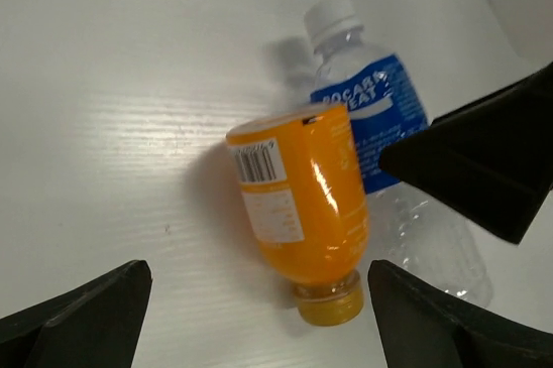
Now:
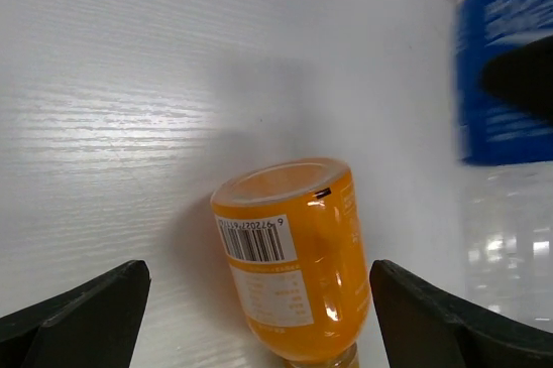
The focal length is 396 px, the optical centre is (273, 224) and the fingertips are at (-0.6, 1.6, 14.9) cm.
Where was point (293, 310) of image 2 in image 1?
[286, 226]
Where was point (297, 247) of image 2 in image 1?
[286, 167]
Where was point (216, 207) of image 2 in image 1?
[227, 138]
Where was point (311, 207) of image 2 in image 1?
[298, 131]
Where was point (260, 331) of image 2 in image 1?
[265, 250]
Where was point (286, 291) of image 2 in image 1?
[279, 209]
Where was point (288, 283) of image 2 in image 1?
[281, 201]
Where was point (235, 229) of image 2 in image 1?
[239, 154]
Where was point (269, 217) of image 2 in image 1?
[262, 140]
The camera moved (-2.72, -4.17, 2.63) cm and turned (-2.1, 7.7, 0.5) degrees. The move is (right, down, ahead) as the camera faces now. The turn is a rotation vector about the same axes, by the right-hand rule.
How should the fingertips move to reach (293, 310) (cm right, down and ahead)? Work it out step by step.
Match in image 1: (286, 226)
Lens distortion: small
Corrected for the turn = (286, 226) rotated by (2.1, -7.7, -0.5) degrees = (233, 212)
Shift in y = 212 - 310 = -98 px
Pixels from centre = 212 - 224 = -12 px
Depth = (focal length * move down - pixels from centre * move ahead) / shift = (396 * (-4.17) - (-12) * 2.63) / (-98) = (-1651.32 - (-31.56)) / (-98) = -1619.76 / (-98) = 16.5 cm
Right of the camera = (x - centre x) * depth / focal length = (293 - 273) * 16.5 / 396 = 0.8 cm
Down from the camera = (y - centre y) * depth / focal length = (310 - 224) * 16.5 / 396 = 3.6 cm
Offset = (right, down, depth) - fingertips = (0.8, 3.6, 16.5) - (-0.6, 1.6, 14.9) = (1.4, 2.0, 1.6) cm
Between the fingers? no
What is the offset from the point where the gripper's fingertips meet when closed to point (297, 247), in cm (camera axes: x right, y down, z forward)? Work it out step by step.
Match in image 1: (286, 167)
Lens distortion: small
Corrected for the turn = (286, 167) rotated by (2.1, -7.7, -0.5) degrees = (232, 152)
Shift in y = 152 - 247 = -95 px
Pixels from centre = 152 - 224 = -72 px
Depth = (focal length * move down - pixels from centre * move ahead) / shift = (396 * (-4.17) - (-72) * 2.63) / (-95) = (-1651.32 - (-189.36)) / (-95) = -1461.96 / (-95) = 15.4 cm
Right of the camera = (x - centre x) * depth / focal length = (297 - 273) * 15.4 / 396 = 0.9 cm
Down from the camera = (y - centre y) * depth / focal length = (247 - 224) * 15.4 / 396 = 0.9 cm
Offset = (right, down, depth) - fingertips = (0.9, 0.9, 15.4) - (-0.6, 1.6, 14.9) = (1.5, -0.7, 0.5) cm
Between the fingers? maybe
